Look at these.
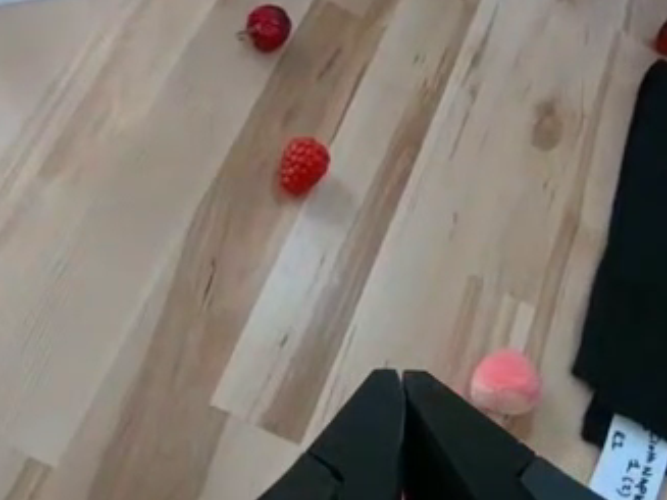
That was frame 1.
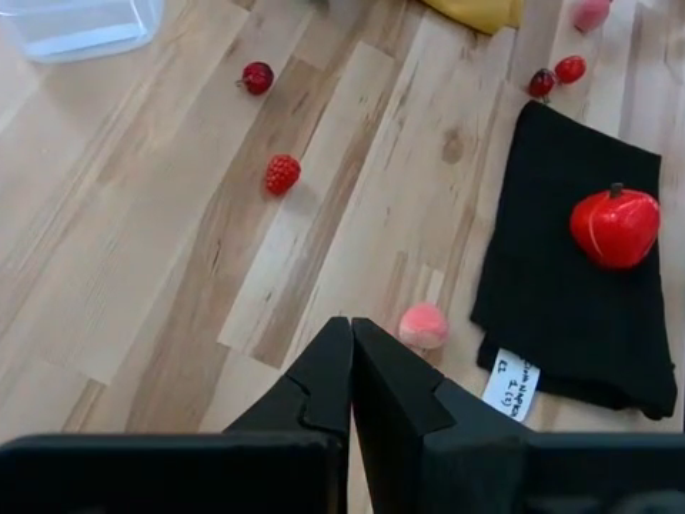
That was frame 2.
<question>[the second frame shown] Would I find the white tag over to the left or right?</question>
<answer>Right</answer>
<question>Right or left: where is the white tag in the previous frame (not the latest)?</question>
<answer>Right</answer>
